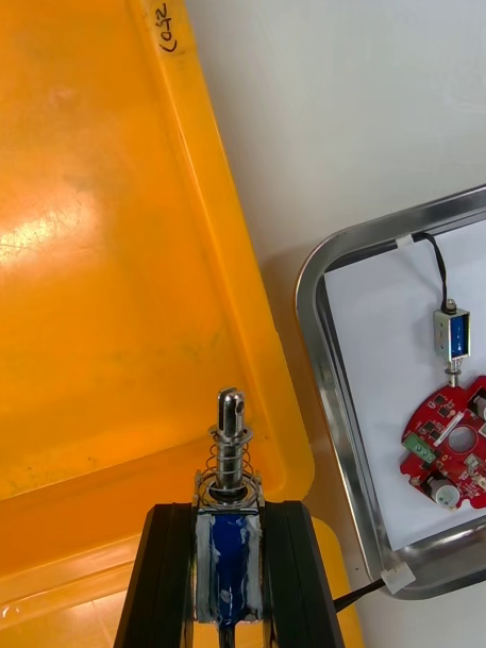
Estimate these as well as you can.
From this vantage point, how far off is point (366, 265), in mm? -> 255 mm
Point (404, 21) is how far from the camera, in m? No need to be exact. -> 0.23 m
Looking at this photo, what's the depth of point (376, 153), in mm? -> 243 mm
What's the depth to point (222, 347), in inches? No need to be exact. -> 10 in
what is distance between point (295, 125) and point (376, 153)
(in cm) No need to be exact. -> 5 cm
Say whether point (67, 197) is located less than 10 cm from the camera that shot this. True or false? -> false
